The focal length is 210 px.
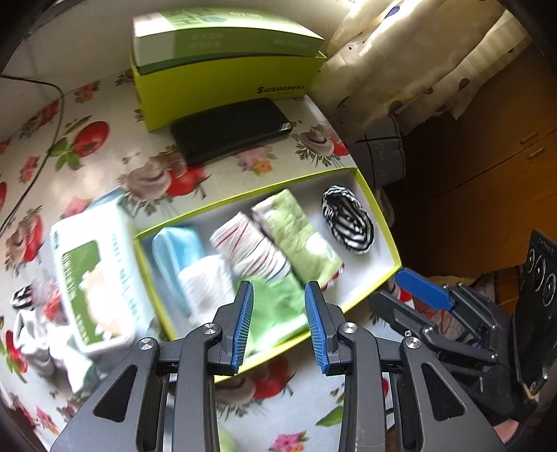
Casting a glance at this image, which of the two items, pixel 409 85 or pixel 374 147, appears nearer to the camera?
pixel 409 85

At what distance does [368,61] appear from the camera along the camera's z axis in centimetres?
24.2

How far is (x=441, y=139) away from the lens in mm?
593

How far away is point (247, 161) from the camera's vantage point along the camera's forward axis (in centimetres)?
26.2

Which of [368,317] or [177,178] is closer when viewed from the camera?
[177,178]

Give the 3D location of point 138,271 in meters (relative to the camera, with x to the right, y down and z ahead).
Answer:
(-0.115, 0.032, 0.149)

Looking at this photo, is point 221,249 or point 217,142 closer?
point 221,249

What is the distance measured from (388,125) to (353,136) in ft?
0.990

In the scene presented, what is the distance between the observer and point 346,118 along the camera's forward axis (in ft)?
1.308

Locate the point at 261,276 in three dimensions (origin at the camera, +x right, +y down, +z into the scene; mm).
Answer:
(-14, 38, 184)

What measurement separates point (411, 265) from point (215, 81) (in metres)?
1.127

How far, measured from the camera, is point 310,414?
0.200 metres

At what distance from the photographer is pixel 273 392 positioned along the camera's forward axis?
197 mm

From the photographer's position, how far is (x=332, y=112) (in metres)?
0.361

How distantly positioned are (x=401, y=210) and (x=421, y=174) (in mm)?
215

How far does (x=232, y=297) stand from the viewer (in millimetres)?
183

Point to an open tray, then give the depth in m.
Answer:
(374, 205), 0.270 m

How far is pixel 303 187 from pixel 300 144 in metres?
0.086
